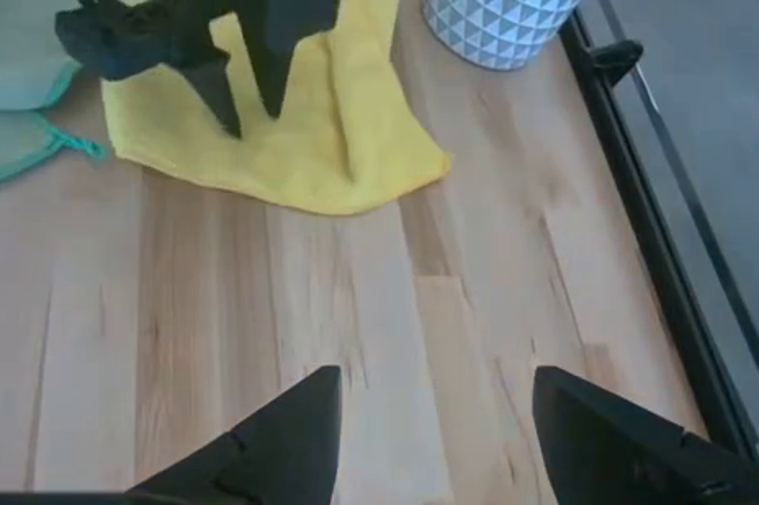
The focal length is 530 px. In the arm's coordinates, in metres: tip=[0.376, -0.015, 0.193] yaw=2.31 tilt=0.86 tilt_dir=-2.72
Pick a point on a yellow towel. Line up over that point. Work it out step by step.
Yellow towel: at (332, 159)
Where the gripper would land: (274, 483)
Offset right in the image ≈ 0.019 m
Offset up in the image ≈ 0.224 m
Image right, in the arm's axes = (cos(yaw), sin(yaw)) = (cos(2.31), sin(2.31)) = (-0.674, 0.739)
Image up, in the arm's axes = (-sin(yaw), cos(yaw)) = (-0.739, -0.674)
Move = offset right × image right + offset up × image up = 0.019 × (-0.674, 0.739) + 0.224 × (-0.739, -0.674) = (-0.178, -0.137) m
New position = tip + move = (0.376, -0.015) + (-0.178, -0.137) = (0.198, -0.152) m
Distance to move = √((-0.178)² + (-0.137)²) = 0.225 m
Lined up before the move (within 0.02 m)? 0.225 ≥ 0.02, so no
